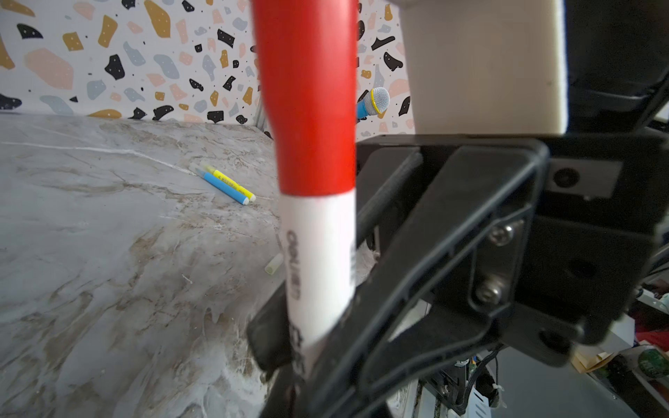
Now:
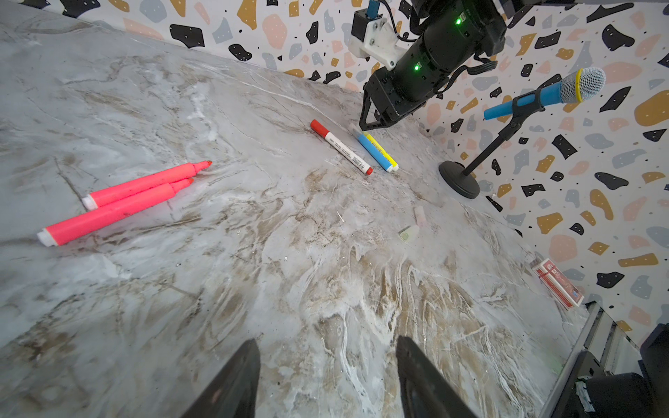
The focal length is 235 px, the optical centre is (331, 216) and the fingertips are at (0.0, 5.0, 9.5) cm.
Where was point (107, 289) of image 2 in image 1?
out of view
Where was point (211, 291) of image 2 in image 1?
out of view
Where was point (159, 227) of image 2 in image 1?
out of view
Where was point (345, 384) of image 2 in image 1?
out of view
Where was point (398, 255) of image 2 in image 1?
[265, 293]
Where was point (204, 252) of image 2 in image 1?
out of view
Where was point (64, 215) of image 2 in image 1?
out of view
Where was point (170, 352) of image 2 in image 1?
out of view
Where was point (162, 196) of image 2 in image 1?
out of view
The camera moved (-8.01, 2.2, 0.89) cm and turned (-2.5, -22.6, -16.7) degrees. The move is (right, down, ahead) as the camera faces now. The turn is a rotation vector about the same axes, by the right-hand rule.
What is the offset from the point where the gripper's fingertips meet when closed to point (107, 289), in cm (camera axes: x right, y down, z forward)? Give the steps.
In image 1: out of view, so can't triangulate
Depth by eye ≈ 18.4 cm
Right of the camera ≈ -17.6 cm
Down from the camera ≈ 5.3 cm
Offset = (right, down, depth) - fingertips = (-17.6, 5.3, 18.4) - (0.0, 5.0, 9.5) = (-17.6, 0.3, 8.9) cm
Between the fingers? no
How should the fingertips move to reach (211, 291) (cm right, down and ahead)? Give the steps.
In image 1: out of view, so can't triangulate
Depth by eye ≈ 21.4 cm
Right of the camera ≈ -10.9 cm
Down from the camera ≈ 6.3 cm
Offset = (right, down, depth) - fingertips = (-10.9, 6.3, 21.4) - (0.0, 5.0, 9.5) = (-10.9, 1.3, 11.9) cm
Between the fingers? no
